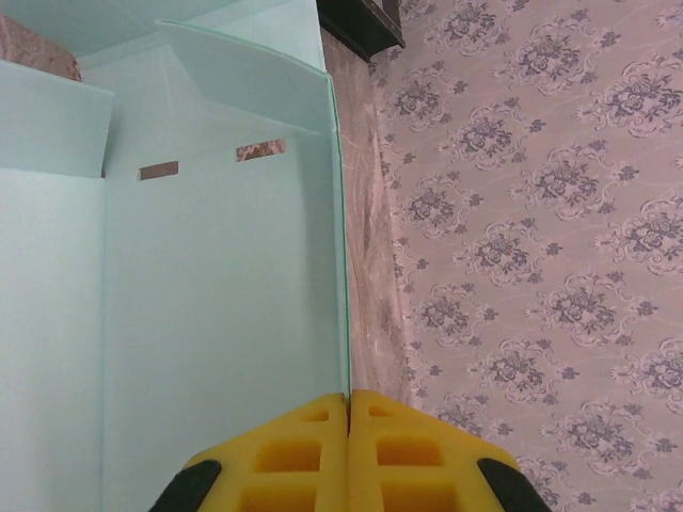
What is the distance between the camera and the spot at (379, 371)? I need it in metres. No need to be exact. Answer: 0.37 m.
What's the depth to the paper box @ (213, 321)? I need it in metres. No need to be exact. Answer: 0.15 m.
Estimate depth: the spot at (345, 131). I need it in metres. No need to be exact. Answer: 0.37 m.
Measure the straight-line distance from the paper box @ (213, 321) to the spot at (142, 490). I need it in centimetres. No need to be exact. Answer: 7 cm.
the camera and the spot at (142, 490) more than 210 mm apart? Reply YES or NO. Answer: NO.
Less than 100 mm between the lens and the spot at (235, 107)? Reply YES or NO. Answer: NO.
